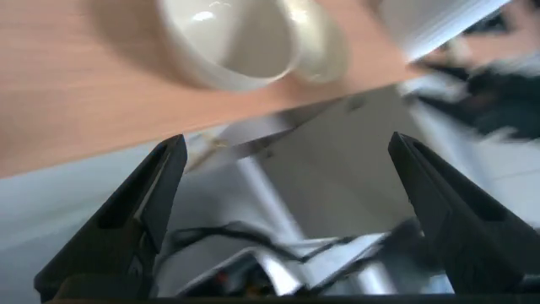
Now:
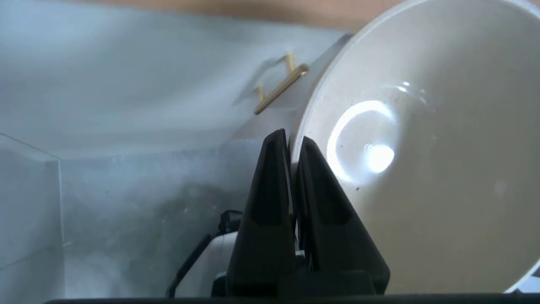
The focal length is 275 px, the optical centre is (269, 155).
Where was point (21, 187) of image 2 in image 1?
out of view
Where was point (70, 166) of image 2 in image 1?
[3, 252]
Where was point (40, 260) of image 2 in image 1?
out of view
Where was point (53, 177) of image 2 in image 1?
out of view
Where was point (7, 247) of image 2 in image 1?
out of view
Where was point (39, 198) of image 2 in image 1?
out of view
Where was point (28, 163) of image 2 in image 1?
out of view
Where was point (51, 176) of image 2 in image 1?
out of view
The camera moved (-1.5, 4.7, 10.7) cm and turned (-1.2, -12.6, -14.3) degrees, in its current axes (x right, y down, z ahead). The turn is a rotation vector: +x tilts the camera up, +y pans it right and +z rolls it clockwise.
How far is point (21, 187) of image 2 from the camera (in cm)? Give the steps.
In image 1: out of view, so can't triangulate
Estimated depth: about 54.7 cm
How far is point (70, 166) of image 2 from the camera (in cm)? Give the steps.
In image 1: (3, 252)
Lens distortion: small
Without the rotation = (3, 252) rotated by (1.2, 12.6, 14.3) degrees = (90, 180)
Disparity in x = 90 - 70 = 20 px
Pixels from centre = 90 - 269 = -179 px
Depth = (focal length * move right - pixels from centre * move ahead) / disparity = (275 * (-1.5) - (-179) * 10.7) / 20 = (-412.5 - (-1915.3)) / 20 = 1502.8 / 20 = 75.1 cm
